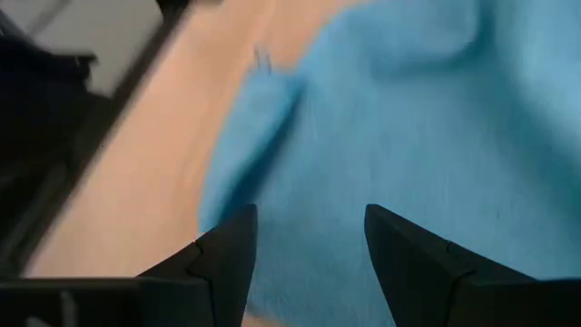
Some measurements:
Measured from the camera, the surface at column 314, row 176 is 0.146 m away.
Along the camera's viewing axis, the surface at column 453, row 152 is 0.142 m out.
Looking through the camera, the surface at column 419, row 123 is about 0.152 m away.
The estimated depth of the surface at column 221, row 104 from the camera is 0.176 m.
Taking depth into account, the surface at column 452, row 137 and the surface at column 419, row 123 are 0.017 m apart.
As far as I can tell, the surface at column 464, row 41 is 0.164 m from the camera.
The z-distance from the camera to the surface at column 452, row 137 is 0.146 m.
